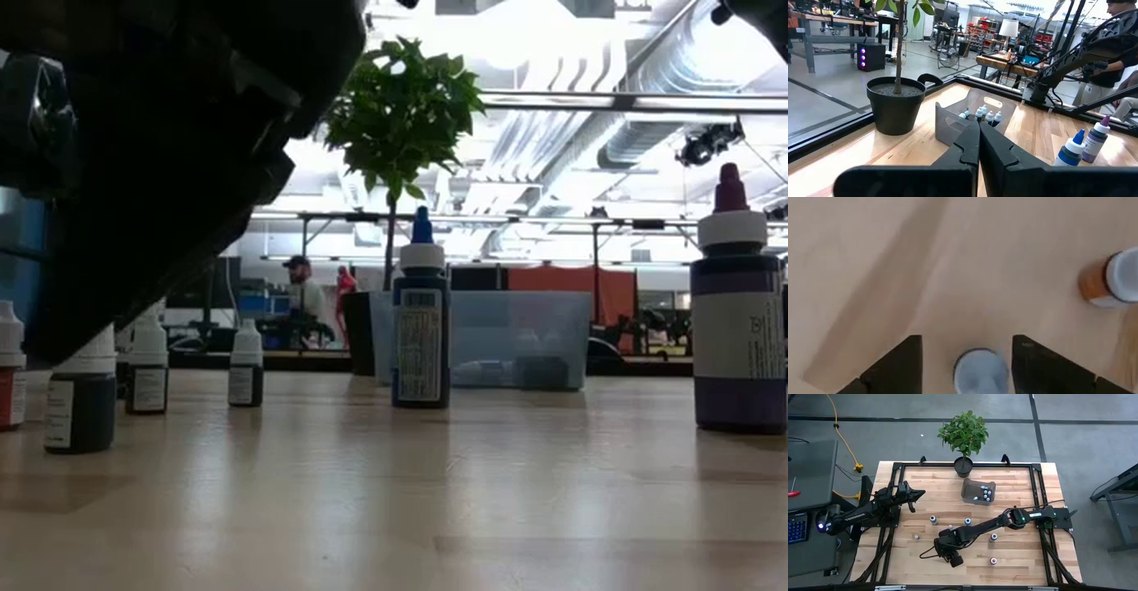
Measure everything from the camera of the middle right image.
Please determine whether the spot at (906, 272) is closer to the camera than the orange-bodied bottle at (1131, 275).
Answer: no
Tell me the distance from the viewpoint to the spot at (986, 308). No need to be exact. Tell me briefly.
Answer: Looks like 14 centimeters.
Which has the larger depth value, the spot at (1030, 360) or the spot at (973, 284)? Tell me briefly.
Answer: the spot at (973, 284)
How far is the spot at (1031, 266) from the spot at (986, 308)? No need to be exact. Tell me briefly.
Answer: Looks like 3 centimeters.
What's the z-distance of the spot at (1059, 300) from the camera? No need to be exact. Tell me briefly.
Answer: About 14 centimeters.
